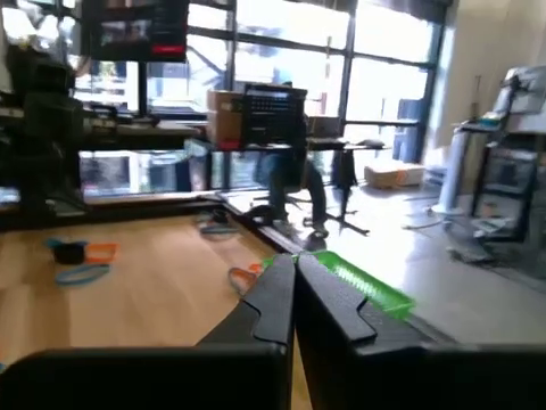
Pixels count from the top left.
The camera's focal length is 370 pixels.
> Quick one: depth of pixel (519, 126)? Tell me briefly.
The depth of pixel (519, 126) is 9.5 ft.
> Now find how far pixel (255, 173) is from pixel (440, 328). Tell me briefly.
Measured point to point, pixel (440, 328) and pixel (255, 173) are 7.8 ft apart.
> More than 33 ft between the camera and pixel (342, 72)?
No.
> Give me the range from the camera to pixel (255, 173). Tell me briefly.
The camera sees pixel (255, 173) at a depth of 12.6 ft.
> For pixel (440, 328) and pixel (443, 122), whose distance to the camera is larger? Tell me briefly.
Checking pixel (440, 328) against pixel (443, 122), the farther from the camera turns out to be pixel (443, 122).
> how far away is pixel (280, 109) from the camera in this shot
Tell me briefly.
In this image, the depth of pixel (280, 109) is roughly 8.3 ft.
> What's the camera depth reading for pixel (247, 46)? Tell me briefly.
Relative to the camera, pixel (247, 46) sits at a depth of 12.7 ft.
